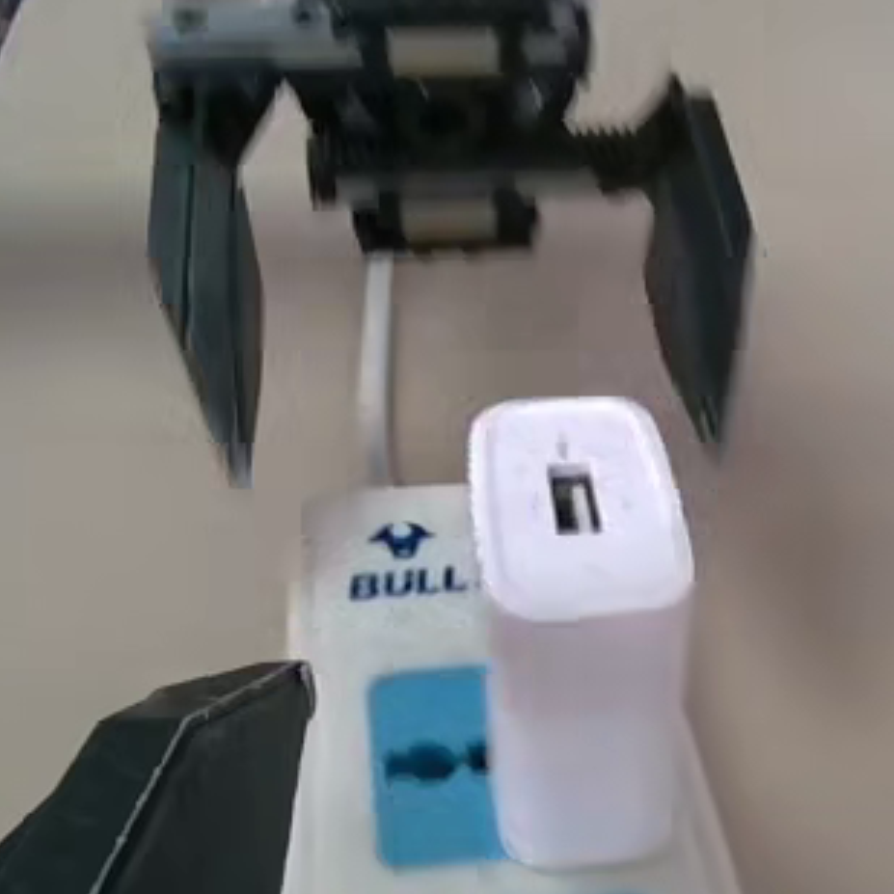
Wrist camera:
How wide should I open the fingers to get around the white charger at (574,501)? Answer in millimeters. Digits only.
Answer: 24
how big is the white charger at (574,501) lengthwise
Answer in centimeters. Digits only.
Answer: 6.5
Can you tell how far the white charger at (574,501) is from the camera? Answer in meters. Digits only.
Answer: 0.146
